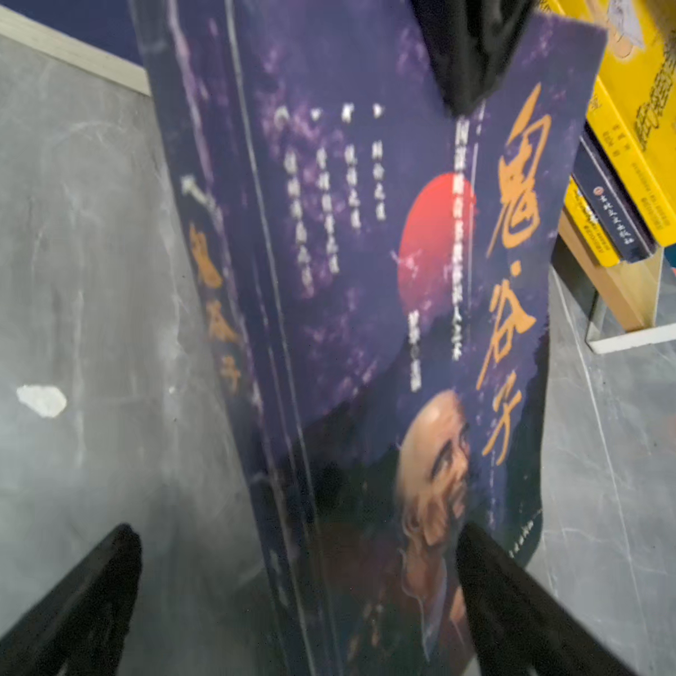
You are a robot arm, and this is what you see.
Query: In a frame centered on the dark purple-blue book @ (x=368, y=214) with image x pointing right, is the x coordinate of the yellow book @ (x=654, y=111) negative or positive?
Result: positive
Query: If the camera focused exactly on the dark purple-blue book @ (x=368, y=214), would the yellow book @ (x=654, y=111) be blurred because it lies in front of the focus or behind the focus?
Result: behind the focus
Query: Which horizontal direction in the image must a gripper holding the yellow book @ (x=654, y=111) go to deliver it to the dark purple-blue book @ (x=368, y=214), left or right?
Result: left
